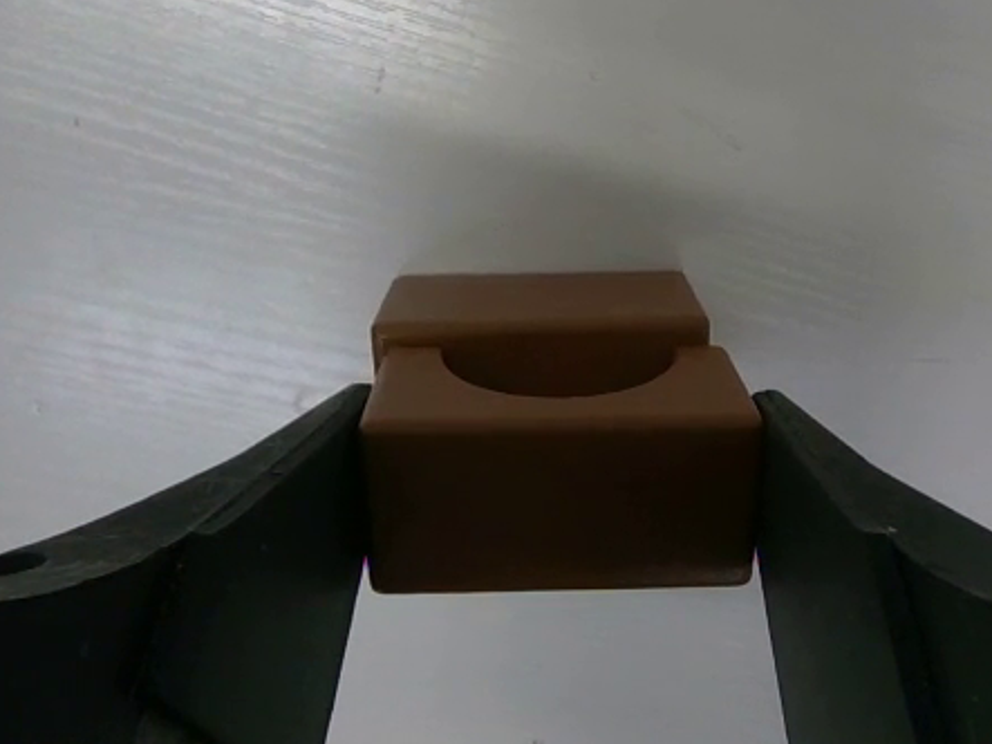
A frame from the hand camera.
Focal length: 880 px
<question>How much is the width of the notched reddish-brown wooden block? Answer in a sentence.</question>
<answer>A grasp on the notched reddish-brown wooden block requires a jaw opening of about 5.7 cm.</answer>
